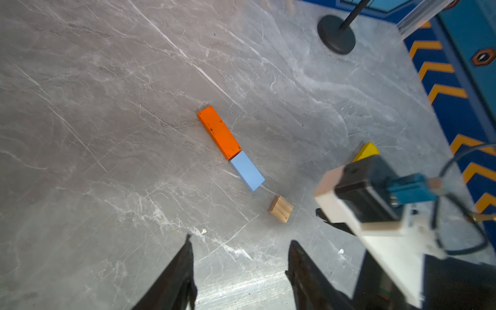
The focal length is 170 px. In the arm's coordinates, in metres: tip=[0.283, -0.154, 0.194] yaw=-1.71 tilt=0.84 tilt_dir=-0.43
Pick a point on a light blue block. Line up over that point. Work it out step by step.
Light blue block: at (246, 170)
Where the gripper would land: (206, 228)
Error right in the picture: about 0.057 m
Error up in the picture: about 0.082 m
Picture right, in the arm's axes = (cos(yaw), sin(yaw)) = (cos(-1.71), sin(-1.71)) = (-0.139, -0.990)
Picture up, in the arm's axes = (-sin(yaw), cos(yaw)) = (0.990, -0.139)
Move = error right * picture right + error up * picture up = 0.057 * (-0.139, -0.990) + 0.082 * (0.990, -0.139) = (0.073, -0.068) m
New position = tip + move = (0.283, -0.154) + (0.073, -0.068) = (0.356, -0.222) m
Distance to move = sqrt(0.073^2 + (-0.068)^2) = 0.100 m
Lined up before the move (within 0.02 m)? 0.100 >= 0.02, so no
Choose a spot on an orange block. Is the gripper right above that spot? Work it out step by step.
Orange block: at (219, 133)
Where the gripper would land: (206, 228)
Error right in the picture: about 0.010 m
Error up in the picture: about 0.139 m
Picture right, in the arm's axes = (cos(yaw), sin(yaw)) = (cos(-1.71), sin(-1.71)) = (-0.139, -0.990)
Picture up, in the arm's axes = (-sin(yaw), cos(yaw)) = (0.990, -0.139)
Move = error right * picture right + error up * picture up = 0.010 * (-0.139, -0.990) + 0.139 * (0.990, -0.139) = (0.136, -0.029) m
New position = tip + move = (0.283, -0.154) + (0.136, -0.029) = (0.419, -0.183) m
Distance to move = sqrt(0.136^2 + (-0.029)^2) = 0.139 m
Lined up (within 0.02 m)? 0.139 >= 0.02, so no
